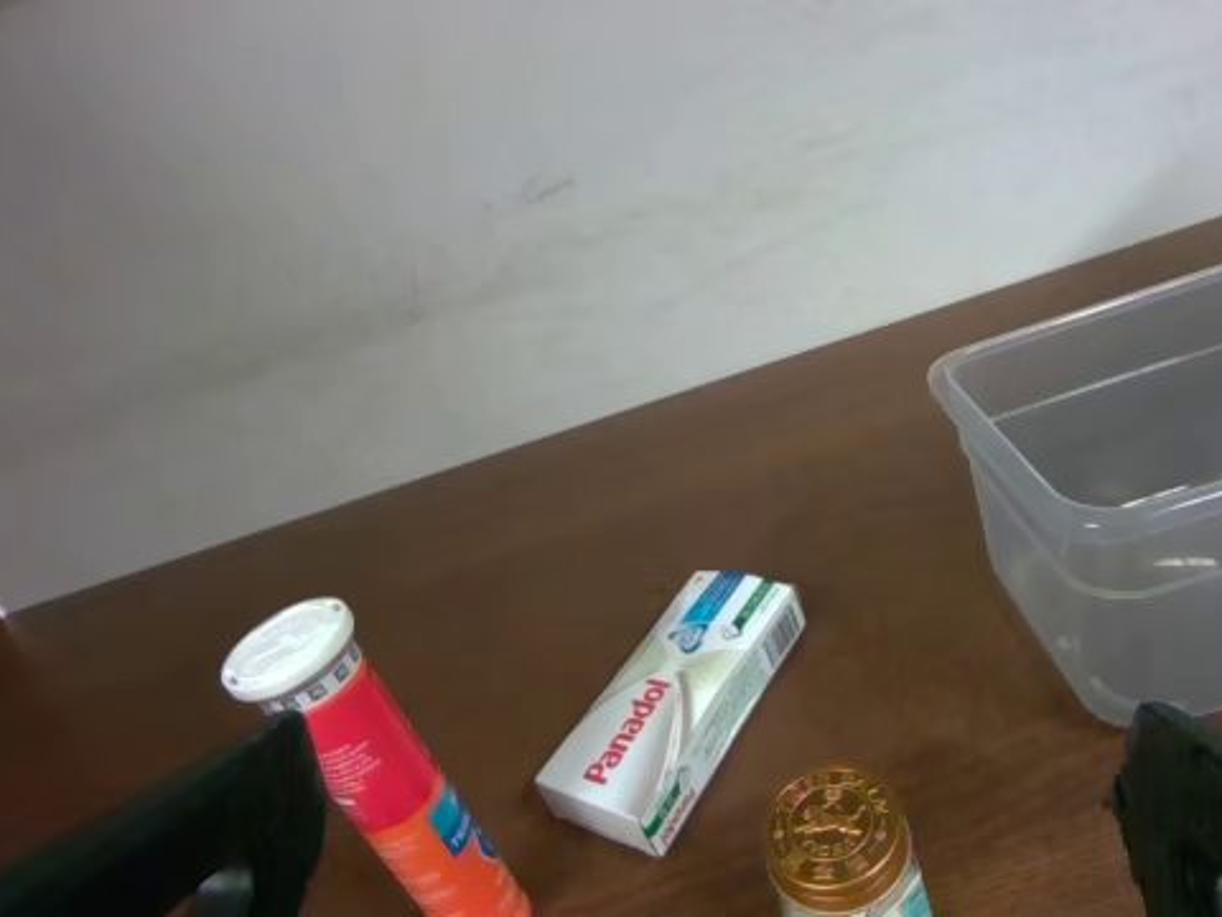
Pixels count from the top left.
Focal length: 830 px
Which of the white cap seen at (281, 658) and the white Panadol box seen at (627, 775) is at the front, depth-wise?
white cap
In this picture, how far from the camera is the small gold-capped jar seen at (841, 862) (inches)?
8.1
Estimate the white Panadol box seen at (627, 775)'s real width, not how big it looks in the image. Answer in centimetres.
5.2
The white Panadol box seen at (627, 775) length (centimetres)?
11.7
